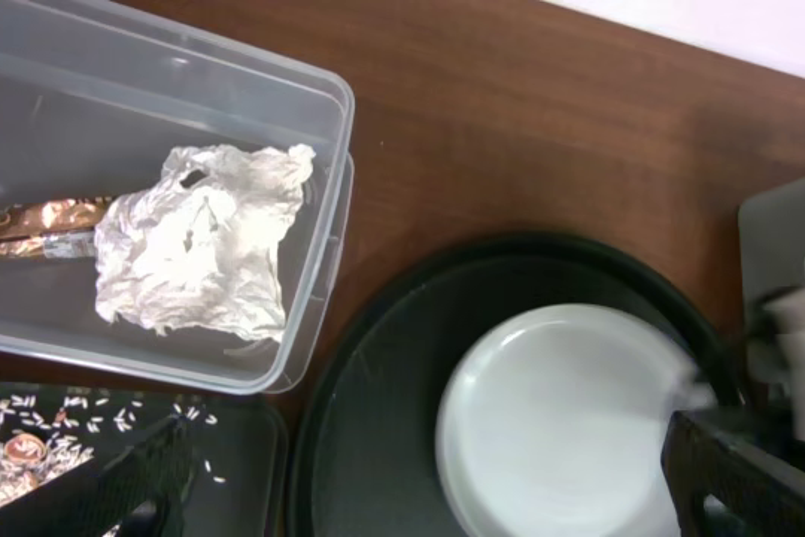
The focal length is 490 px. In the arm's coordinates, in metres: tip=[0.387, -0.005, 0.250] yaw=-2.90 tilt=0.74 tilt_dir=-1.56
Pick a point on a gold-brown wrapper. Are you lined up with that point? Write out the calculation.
Gold-brown wrapper: pixel (36, 230)
Where the gripper would land if lowered straight down: (357, 409)
Offset right in the image ≈ -0.203 m
Offset up in the image ≈ 0.106 m
Image right, in the arm's axes = (cos(yaw), sin(yaw)) = (cos(-2.90), sin(-2.90)) = (-0.971, -0.239)
Image up, in the arm's axes = (-sin(yaw), cos(yaw)) = (0.239, -0.971)
Move = offset right * image right + offset up * image up = -0.203 * (-0.971, -0.239) + 0.106 * (0.239, -0.971) = (0.222, -0.054) m
Goal = tip + move = (0.387, -0.005) + (0.222, -0.054) = (0.609, -0.059) m
Length of the move = sqrt(0.222^2 + (-0.054)^2) = 0.228 m
Lined up (within 0.02 m)? 0.228 >= 0.02, so no
